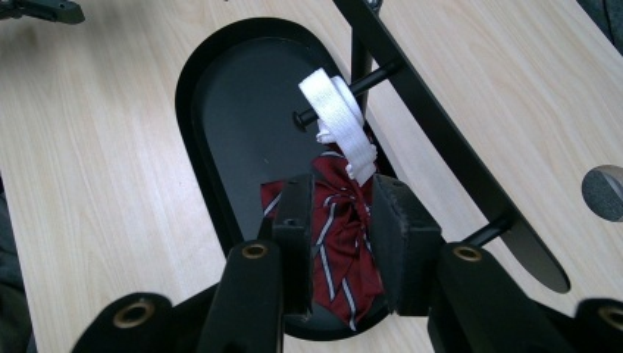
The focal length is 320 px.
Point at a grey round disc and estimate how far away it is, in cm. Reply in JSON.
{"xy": [606, 193], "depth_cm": 27.7}
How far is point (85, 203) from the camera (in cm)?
31.3
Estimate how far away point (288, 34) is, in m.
0.322
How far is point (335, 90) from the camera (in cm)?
11.2
